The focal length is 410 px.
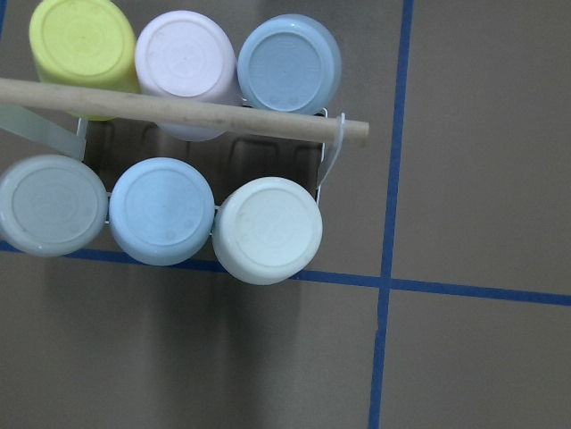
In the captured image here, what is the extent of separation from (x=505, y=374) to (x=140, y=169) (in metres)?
0.365

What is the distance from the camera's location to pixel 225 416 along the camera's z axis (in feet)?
1.229

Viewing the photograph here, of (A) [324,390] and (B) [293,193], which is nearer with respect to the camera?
(B) [293,193]

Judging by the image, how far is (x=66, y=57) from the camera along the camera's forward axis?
0.238 metres

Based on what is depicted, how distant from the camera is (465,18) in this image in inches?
16.06

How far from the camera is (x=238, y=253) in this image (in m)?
0.227

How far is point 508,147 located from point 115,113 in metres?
0.353

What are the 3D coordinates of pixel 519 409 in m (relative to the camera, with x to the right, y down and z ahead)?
(0.214, 0.181, 0.378)

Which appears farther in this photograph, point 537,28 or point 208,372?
point 537,28

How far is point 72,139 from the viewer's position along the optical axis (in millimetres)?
366

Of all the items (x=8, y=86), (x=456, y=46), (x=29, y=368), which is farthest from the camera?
(x=456, y=46)

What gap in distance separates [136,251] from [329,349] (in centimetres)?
21.9

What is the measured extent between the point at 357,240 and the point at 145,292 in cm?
20.3

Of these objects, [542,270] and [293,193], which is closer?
[293,193]

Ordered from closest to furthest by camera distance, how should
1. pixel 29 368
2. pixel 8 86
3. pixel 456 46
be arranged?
pixel 8 86, pixel 29 368, pixel 456 46

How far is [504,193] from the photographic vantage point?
39.4 cm

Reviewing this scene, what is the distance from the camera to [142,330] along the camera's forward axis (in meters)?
0.380

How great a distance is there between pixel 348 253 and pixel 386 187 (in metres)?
0.073

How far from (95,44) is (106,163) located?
16.4 centimetres

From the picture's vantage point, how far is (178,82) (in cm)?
23.8

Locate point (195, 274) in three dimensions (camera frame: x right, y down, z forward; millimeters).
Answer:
(-85, 57, 385)

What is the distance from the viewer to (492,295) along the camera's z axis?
1.267ft

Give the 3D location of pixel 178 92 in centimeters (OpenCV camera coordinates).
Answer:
(-6.2, -6.9, 23.7)
